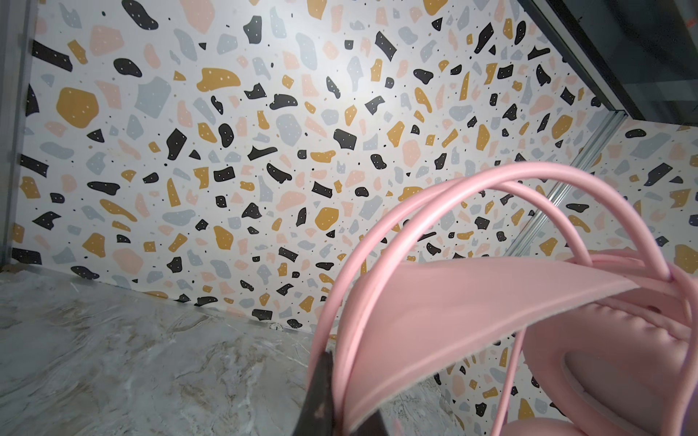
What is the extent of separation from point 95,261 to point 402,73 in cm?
78.1

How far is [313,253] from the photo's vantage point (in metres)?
0.666

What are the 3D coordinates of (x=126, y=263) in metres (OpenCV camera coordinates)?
(-0.496, 0.071, 0.556)

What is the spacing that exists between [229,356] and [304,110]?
1.747ft

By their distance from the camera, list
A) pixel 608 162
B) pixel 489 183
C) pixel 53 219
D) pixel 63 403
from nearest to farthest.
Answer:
pixel 489 183
pixel 63 403
pixel 53 219
pixel 608 162

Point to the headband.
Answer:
(415,294)

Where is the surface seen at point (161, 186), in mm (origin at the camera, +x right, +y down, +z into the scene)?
(-384, -85, 513)

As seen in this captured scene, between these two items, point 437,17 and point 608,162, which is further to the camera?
point 608,162

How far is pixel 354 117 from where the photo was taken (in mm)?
555

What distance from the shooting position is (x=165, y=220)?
54.1 cm

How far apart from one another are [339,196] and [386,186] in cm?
12.6

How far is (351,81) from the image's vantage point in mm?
524

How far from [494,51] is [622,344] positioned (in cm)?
67.9

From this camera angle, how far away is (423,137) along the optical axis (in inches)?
24.12

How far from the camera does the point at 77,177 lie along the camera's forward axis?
0.471m

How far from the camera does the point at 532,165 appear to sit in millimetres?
84

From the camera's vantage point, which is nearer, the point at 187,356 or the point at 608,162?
the point at 187,356

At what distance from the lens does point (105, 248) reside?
21.00 inches
